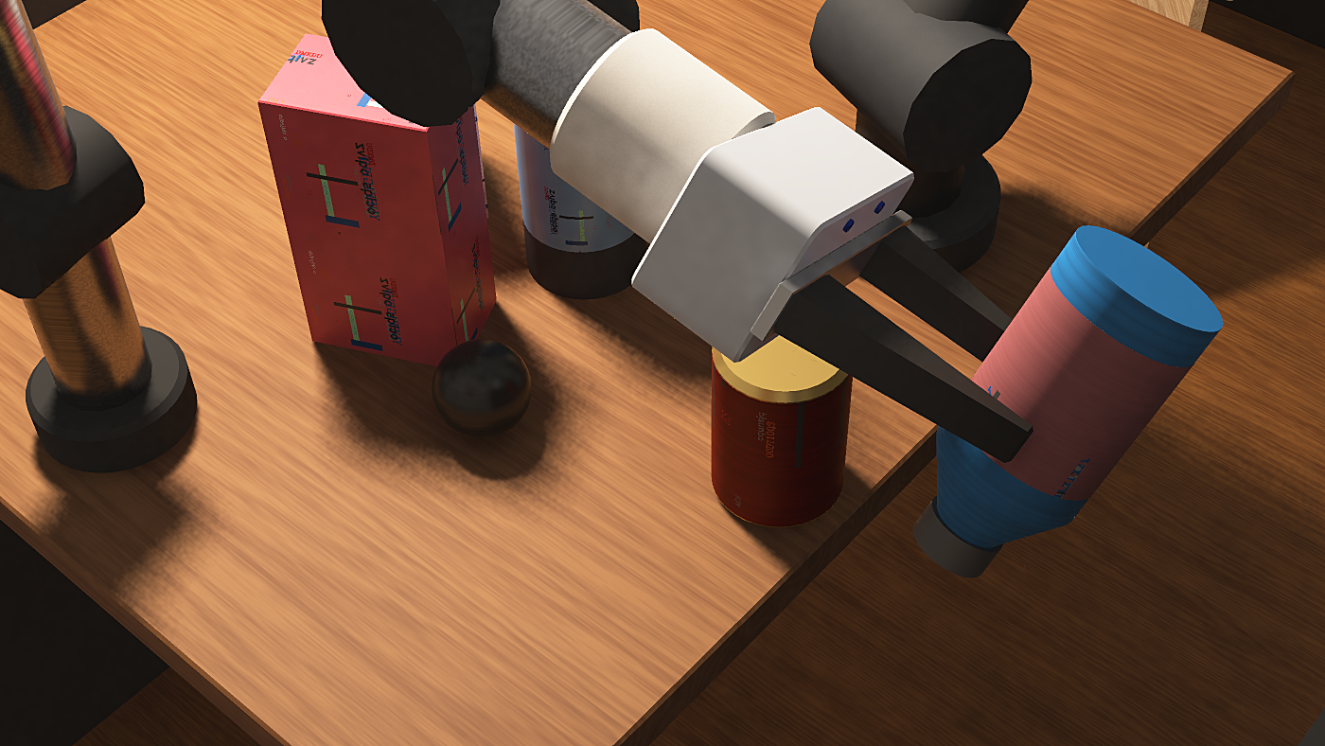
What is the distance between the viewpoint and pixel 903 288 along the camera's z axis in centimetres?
66.3

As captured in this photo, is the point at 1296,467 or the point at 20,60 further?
the point at 1296,467

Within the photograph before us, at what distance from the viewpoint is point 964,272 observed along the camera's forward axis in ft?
3.670

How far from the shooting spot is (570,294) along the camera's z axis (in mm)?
1106

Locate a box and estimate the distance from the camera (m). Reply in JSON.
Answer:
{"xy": [378, 213], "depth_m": 0.988}

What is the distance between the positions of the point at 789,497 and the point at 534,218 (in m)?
0.245

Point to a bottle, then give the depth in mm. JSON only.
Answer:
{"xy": [1070, 393], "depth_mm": 587}

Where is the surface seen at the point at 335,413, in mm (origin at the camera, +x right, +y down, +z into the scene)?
(-191, 24, 1046)

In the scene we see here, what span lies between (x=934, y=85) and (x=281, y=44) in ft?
1.716

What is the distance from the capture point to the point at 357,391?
41.65 inches

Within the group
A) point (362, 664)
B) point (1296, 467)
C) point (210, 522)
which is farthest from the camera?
point (1296, 467)

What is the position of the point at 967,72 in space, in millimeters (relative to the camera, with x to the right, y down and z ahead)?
(172, -169, 1008)

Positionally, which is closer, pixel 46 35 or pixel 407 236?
pixel 407 236

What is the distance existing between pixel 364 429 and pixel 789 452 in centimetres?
26.1

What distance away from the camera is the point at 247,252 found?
114.2cm

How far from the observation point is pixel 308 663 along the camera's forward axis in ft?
3.043

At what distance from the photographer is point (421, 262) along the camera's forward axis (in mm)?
1007

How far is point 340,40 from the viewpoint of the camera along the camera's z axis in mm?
670

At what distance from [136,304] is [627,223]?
560 mm
